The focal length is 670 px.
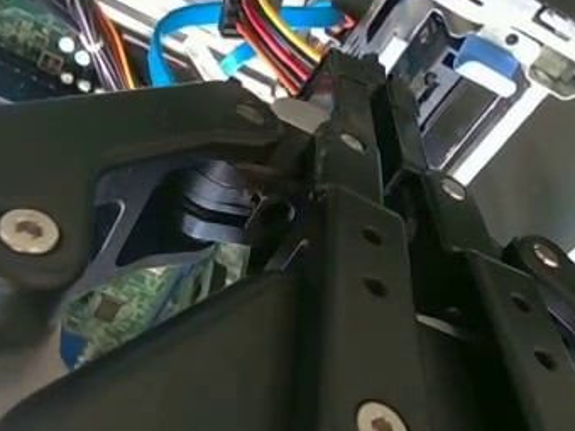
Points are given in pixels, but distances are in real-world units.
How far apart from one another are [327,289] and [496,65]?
0.357 ft

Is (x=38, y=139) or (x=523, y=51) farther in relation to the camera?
(x=523, y=51)

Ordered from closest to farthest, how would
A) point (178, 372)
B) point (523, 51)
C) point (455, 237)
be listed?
point (178, 372)
point (455, 237)
point (523, 51)

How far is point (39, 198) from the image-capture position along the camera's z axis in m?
0.079

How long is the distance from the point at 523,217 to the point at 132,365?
0.227 m

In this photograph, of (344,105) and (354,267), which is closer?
(354,267)

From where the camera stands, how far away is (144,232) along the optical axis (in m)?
0.110

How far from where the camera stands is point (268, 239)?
0.116m

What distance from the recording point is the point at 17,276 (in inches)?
2.76

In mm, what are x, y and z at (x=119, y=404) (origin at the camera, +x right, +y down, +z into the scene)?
(-16, 18, 67)

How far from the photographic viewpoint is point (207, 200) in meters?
0.113

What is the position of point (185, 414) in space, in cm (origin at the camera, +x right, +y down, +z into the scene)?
(-1.0, 2.0, 6.9)

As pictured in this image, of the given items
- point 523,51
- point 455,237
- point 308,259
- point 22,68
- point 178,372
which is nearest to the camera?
point 178,372

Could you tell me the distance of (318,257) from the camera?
9.0cm

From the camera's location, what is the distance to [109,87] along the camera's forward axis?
0.286 m

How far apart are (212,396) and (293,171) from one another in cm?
5.3

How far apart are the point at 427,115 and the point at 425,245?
7.9cm

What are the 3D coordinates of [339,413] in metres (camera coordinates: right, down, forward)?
(0.005, 0.019, 0.067)

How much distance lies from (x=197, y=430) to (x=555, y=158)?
0.227 m

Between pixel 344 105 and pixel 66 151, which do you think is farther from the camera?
pixel 344 105

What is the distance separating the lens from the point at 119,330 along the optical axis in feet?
1.539

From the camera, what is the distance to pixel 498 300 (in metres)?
0.096

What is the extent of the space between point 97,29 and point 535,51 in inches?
6.84
